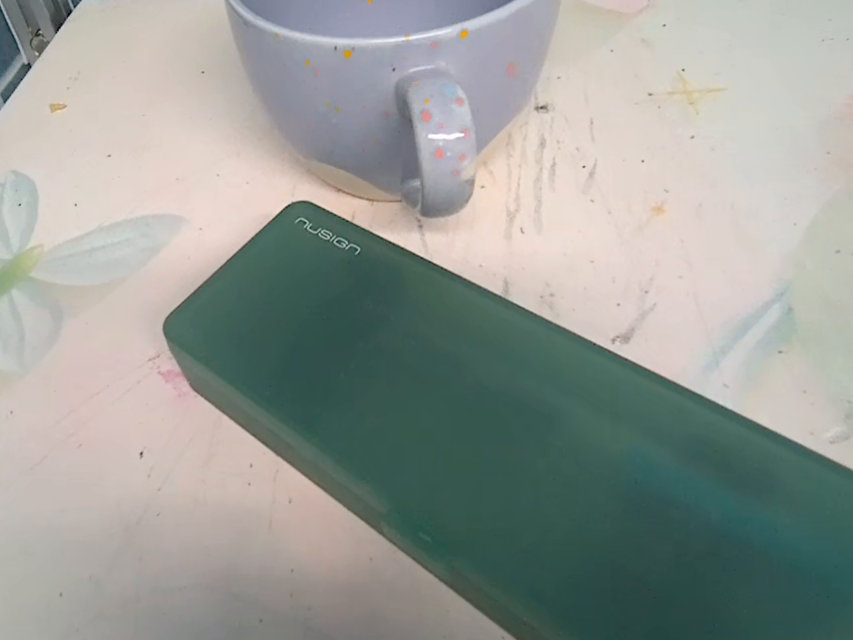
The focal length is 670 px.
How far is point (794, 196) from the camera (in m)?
0.236
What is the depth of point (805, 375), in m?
0.192
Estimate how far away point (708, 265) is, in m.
0.221
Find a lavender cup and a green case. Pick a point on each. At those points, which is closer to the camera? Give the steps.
Lavender cup: pixel (307, 91), depth ≈ 22.4 cm
Green case: pixel (538, 453), depth ≈ 17.6 cm
Compare the depths: 17.6 < 22.4
Closer: green case
